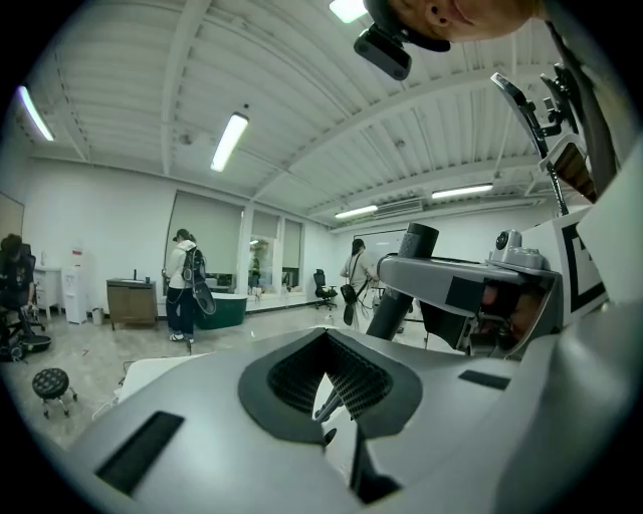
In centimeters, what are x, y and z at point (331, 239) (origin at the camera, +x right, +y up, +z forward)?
(29.4, 56.2, 536.3)

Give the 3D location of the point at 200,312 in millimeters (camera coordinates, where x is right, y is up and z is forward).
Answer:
(-1936, -915, 1941)

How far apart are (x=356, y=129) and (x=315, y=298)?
4353 mm

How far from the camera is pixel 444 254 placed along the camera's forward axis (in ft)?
10.276

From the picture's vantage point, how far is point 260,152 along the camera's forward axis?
6.558 ft

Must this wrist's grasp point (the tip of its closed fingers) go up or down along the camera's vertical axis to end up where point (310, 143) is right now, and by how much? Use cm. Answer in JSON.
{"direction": "up", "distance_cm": 165.1}

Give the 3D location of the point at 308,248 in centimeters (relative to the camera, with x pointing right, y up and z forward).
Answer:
(-42.1, 20.5, 460.0)

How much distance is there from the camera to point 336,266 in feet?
17.070

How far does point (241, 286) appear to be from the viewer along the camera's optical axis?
3.079 metres

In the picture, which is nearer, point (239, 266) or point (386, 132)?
point (386, 132)

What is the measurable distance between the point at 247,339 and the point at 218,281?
158.5 centimetres

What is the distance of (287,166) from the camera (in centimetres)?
223.1

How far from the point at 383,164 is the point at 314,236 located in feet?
9.892

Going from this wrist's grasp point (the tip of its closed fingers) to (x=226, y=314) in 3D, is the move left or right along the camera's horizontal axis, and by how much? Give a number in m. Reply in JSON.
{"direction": "left", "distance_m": 1.633}

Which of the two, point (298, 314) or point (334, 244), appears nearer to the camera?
point (298, 314)

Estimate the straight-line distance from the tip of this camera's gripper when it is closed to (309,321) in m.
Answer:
3.256

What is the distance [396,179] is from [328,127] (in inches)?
66.89

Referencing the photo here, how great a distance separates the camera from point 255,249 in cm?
349.3

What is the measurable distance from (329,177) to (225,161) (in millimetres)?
1802

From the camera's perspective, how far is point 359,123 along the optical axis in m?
1.345

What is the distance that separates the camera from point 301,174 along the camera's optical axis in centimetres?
264.1

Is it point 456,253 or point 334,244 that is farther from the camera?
point 334,244

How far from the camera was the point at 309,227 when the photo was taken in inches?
183.76

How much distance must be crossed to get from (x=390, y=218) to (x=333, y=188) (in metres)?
1.713

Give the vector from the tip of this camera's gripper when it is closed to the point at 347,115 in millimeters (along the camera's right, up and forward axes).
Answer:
(277, 1688, 1287)

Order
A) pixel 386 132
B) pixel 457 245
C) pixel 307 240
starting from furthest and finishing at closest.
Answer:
pixel 307 240 > pixel 457 245 > pixel 386 132

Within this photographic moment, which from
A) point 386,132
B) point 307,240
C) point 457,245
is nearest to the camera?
point 386,132
